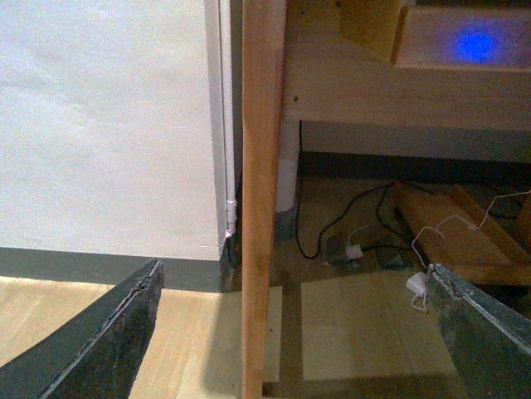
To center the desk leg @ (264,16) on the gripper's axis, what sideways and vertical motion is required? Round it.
left by 1 centimetre; up by 7 centimetres

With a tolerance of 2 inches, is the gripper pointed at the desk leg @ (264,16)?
no

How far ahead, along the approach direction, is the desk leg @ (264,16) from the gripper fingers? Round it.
25 centimetres

